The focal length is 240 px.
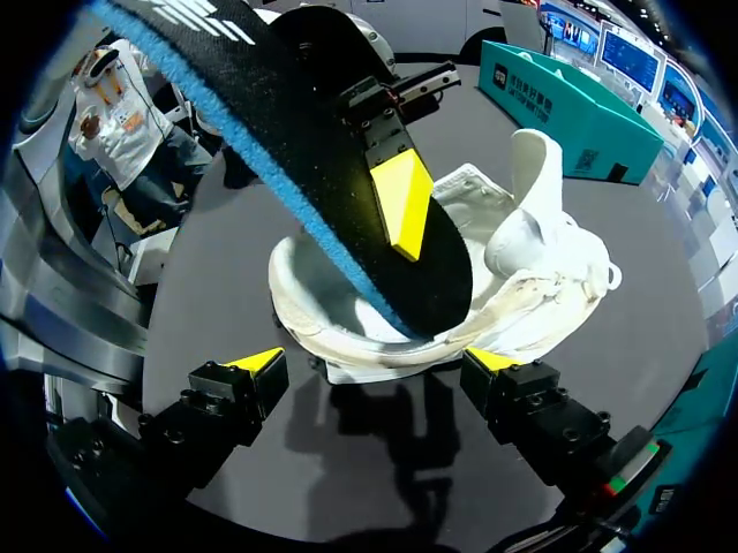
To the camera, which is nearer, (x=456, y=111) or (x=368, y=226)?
(x=368, y=226)

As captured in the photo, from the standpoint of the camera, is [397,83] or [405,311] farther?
[397,83]

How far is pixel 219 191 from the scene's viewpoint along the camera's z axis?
1.073 ft

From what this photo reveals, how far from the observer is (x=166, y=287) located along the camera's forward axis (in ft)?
0.807

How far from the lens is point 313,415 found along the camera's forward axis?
169 millimetres

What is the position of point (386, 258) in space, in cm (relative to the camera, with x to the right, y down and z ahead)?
(0.4, -0.2, 8.4)

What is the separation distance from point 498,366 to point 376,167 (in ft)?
0.298

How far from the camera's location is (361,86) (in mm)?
115

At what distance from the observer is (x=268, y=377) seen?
0.278 feet

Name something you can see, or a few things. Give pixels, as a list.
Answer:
- soft white cloth shoe [519, 264]

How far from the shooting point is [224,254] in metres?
0.261

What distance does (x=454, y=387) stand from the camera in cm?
17.1

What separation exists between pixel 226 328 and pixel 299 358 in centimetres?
9.0

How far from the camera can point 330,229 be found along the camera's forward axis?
0.209 ft

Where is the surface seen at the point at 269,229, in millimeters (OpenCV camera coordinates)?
(-125, -42, 271)

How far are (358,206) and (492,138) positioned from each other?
14.67 inches

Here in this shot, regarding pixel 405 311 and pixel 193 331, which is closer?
pixel 405 311

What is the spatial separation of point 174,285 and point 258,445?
231mm
